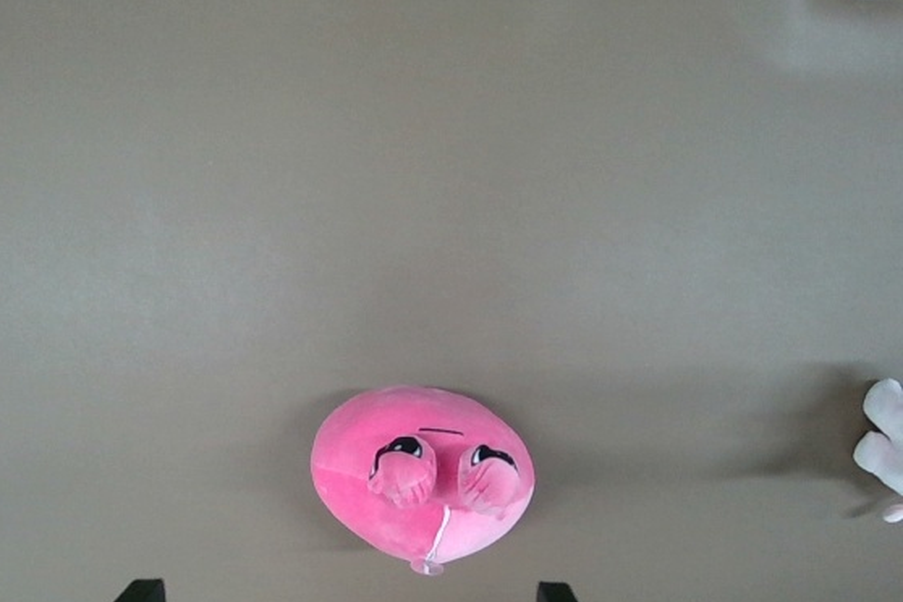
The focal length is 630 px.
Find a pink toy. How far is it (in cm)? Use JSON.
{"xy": [415, 465], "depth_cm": 42.8}
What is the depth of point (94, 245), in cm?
59.3
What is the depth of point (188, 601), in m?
0.626
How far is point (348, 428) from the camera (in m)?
0.517
